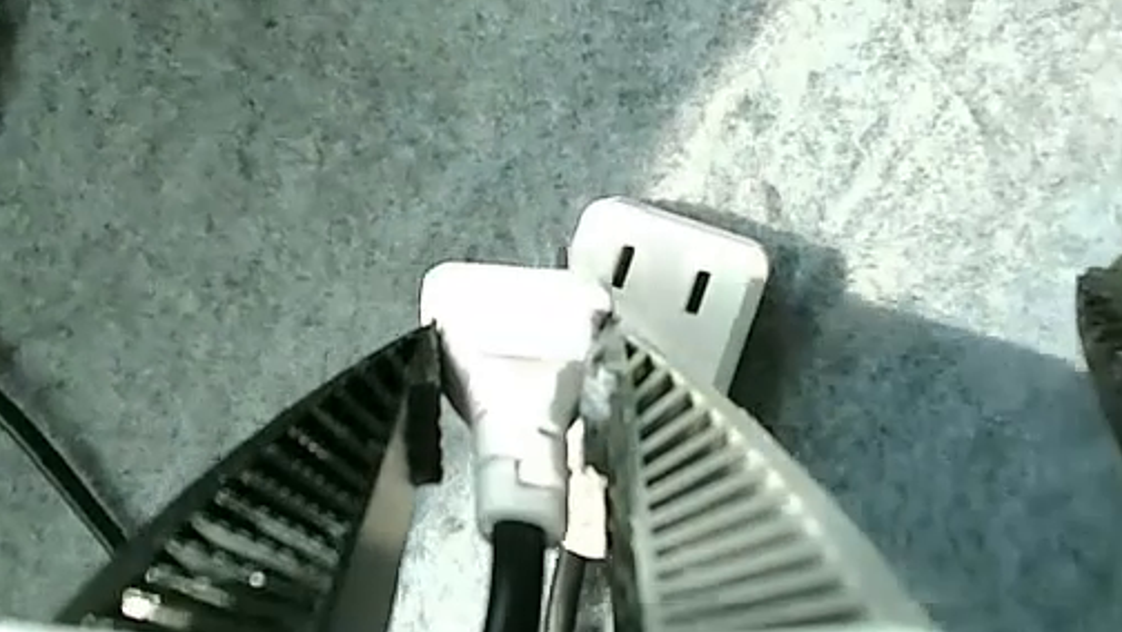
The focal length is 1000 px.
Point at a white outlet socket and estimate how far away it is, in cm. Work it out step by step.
Position in the image: (673, 281)
Edges: (568, 256), (750, 321)
Apparent size = sqrt((750 - 568)**2 + (321 - 256)**2) = 193 px
Actual size ~ 3.0 cm
Depth = focal length * actual size / apparent size = 1000 * 3.0 / 193 = 15.5 cm
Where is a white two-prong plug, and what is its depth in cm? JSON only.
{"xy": [499, 334], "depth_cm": 12.2}
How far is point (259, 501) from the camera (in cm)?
9.5
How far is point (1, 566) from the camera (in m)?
0.203
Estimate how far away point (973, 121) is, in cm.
16.2
